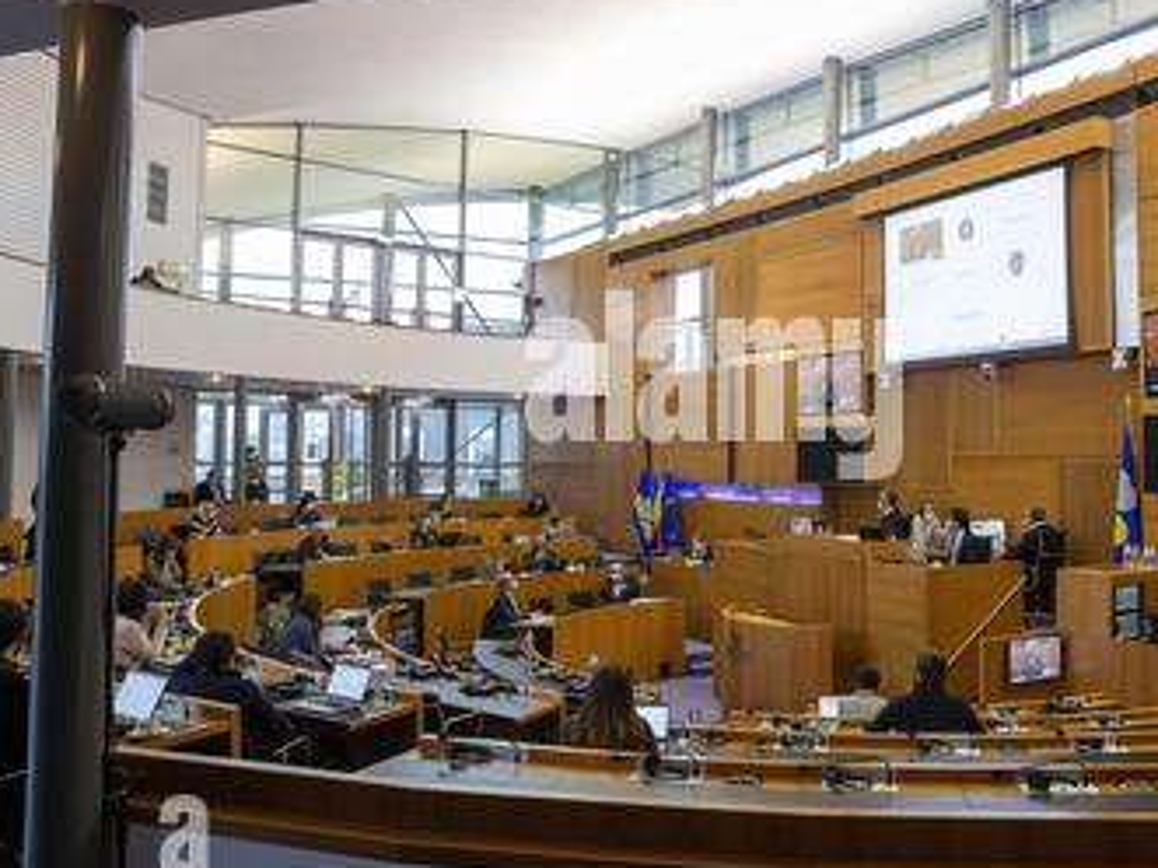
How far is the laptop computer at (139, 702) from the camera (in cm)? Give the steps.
Opposite edges: (139, 670), (139, 727)
True size across the view: about 23.5 cm
Size in pixels = 727 - 670 = 57 px
Focal length: about 980 px
Depth = focal length * true size / size in pixels = 980 * 23.5 / 57 = 404.0 cm
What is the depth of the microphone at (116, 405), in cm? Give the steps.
Opposite edges: (58, 399), (174, 412)
True size across the view: about 29.4 cm
Size in pixels = sqrt((174 - 58)^2 + (412 - 399)^2) = 117 px
Depth = focal length * true size / size in pixels = 980 * 29.4 / 117 = 246.3 cm
